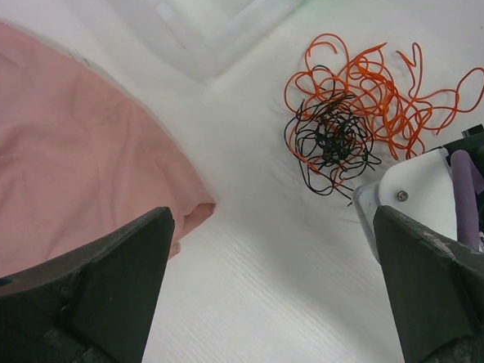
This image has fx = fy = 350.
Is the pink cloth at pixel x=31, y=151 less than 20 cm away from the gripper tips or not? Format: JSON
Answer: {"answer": false}
